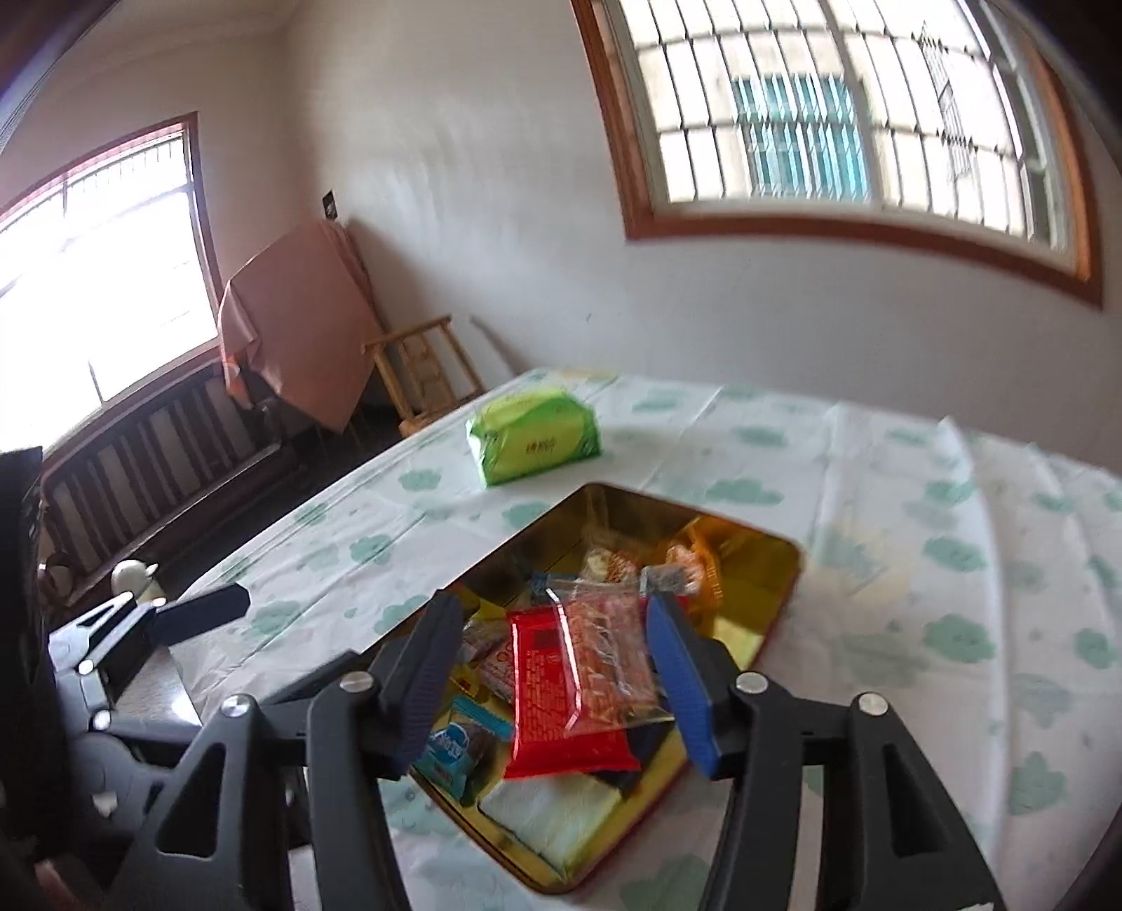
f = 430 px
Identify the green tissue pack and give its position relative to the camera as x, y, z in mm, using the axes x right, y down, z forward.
(-18, -55, 450)
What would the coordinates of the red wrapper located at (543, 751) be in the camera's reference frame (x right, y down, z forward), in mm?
(-4, 125, 173)
